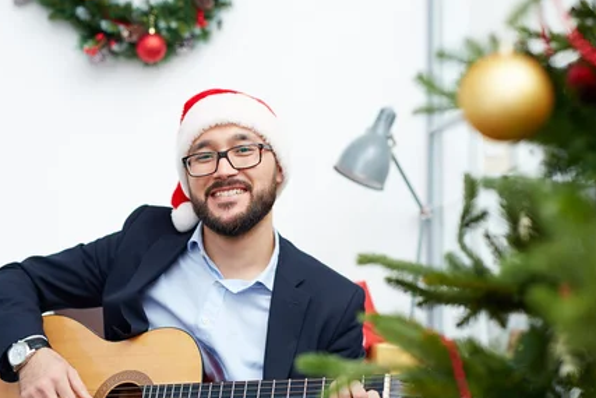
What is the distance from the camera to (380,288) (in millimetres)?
2771

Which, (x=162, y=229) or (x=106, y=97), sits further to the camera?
(x=106, y=97)

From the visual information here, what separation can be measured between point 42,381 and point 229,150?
655mm

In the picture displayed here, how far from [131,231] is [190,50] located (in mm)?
904

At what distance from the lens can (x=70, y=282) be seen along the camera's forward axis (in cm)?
207

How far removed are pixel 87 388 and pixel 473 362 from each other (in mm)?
1177

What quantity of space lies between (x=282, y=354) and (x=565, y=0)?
997 mm

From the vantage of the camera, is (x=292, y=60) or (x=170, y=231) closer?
(x=170, y=231)

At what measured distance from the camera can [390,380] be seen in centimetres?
143

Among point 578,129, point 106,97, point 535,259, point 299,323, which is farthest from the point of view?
point 106,97

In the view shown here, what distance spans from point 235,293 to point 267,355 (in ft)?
0.69

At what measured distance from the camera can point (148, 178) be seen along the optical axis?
278cm

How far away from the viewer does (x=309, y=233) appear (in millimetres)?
2808

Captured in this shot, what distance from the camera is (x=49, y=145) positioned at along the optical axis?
8.99 feet

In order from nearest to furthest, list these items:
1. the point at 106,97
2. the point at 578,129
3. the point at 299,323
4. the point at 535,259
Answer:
the point at 535,259, the point at 578,129, the point at 299,323, the point at 106,97

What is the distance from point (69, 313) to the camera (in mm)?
2038

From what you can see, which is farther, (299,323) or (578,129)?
(299,323)

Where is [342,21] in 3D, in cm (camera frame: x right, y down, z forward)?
(15, -59, 297)

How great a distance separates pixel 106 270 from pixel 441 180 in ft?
4.07

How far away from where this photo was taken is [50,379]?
1.69m

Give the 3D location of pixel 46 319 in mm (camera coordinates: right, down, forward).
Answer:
(-544, 260, 1917)

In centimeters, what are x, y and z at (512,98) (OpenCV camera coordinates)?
(17, -8, 71)

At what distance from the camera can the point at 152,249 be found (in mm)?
2037
